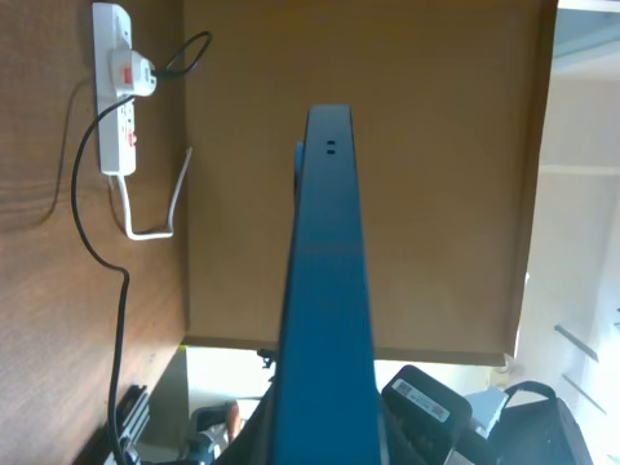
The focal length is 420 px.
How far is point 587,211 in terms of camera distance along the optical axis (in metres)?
2.478

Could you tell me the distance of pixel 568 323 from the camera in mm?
2653

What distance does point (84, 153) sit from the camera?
1.649ft

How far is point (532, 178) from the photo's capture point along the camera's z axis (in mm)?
891

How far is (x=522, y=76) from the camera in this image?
0.867m

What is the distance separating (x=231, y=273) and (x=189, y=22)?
53.9cm

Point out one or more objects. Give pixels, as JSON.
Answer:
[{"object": "phone", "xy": [330, 284]}]

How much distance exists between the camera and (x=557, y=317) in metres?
2.654

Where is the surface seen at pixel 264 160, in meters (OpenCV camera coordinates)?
(-0.098, -0.155, 0.914)

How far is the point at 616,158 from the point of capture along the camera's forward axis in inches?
81.51

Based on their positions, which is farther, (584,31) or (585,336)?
(585,336)

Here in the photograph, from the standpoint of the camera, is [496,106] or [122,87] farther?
[496,106]

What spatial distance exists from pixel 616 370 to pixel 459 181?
2.220 metres

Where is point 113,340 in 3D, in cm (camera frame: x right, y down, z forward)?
(-27.3, 15.0, 59.3)

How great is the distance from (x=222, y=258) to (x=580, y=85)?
2017 millimetres

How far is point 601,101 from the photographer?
6.597ft

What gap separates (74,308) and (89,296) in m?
0.037

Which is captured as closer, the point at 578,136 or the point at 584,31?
the point at 584,31
